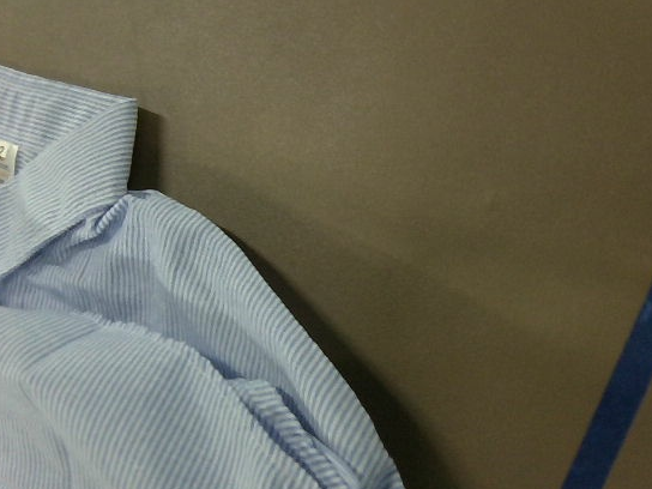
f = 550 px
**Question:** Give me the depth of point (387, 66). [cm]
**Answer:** 20.9

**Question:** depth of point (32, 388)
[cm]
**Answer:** 19.2

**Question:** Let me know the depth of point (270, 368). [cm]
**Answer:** 19.2

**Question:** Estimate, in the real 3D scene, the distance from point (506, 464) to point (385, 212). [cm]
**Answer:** 9.4

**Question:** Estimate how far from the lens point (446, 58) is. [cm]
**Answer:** 20.1

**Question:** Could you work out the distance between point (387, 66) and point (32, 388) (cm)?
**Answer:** 17.3

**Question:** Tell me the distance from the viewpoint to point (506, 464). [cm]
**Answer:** 18.2

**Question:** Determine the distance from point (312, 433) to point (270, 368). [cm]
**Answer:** 2.8

